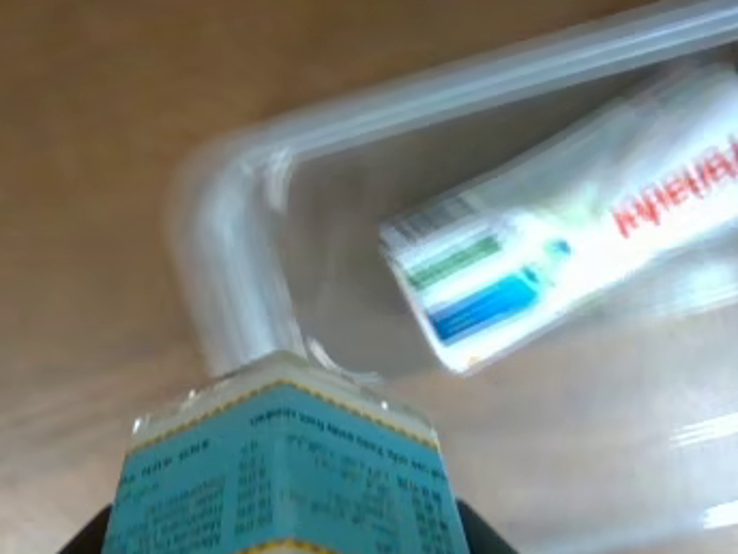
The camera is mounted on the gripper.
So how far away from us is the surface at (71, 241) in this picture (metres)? 0.247 m.
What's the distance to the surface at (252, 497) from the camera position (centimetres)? 6.9 cm.
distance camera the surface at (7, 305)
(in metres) 0.251 m.
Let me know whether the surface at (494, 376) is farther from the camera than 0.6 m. Nope.
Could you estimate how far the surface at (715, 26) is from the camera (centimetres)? 25.6 cm.
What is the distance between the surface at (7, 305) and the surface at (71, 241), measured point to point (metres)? 0.037 m.
